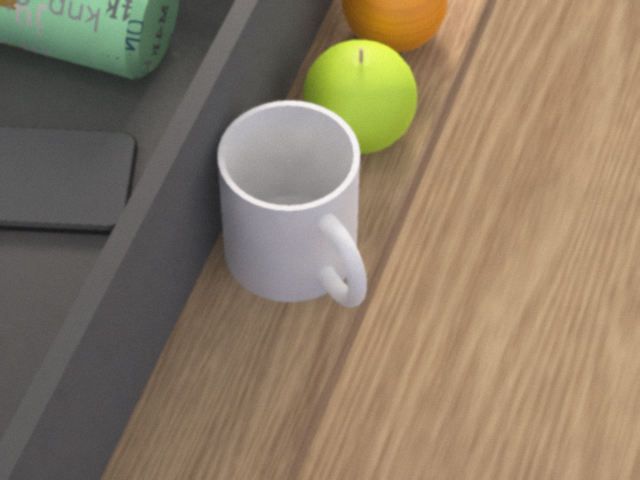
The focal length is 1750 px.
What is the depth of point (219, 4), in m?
1.092
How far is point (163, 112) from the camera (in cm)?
103.9
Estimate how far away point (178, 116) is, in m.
0.883
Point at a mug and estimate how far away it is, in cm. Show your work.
Position in the image: (292, 173)
Edges: (285, 101), (296, 301)
Span in the image = √((296 - 285)² + (301 - 101)²) = 200 px
Actual span ≈ 11.0 cm
Distance = focal length · actual span / span in the image = 1750 · 11.0 / 200 = 96.2 cm
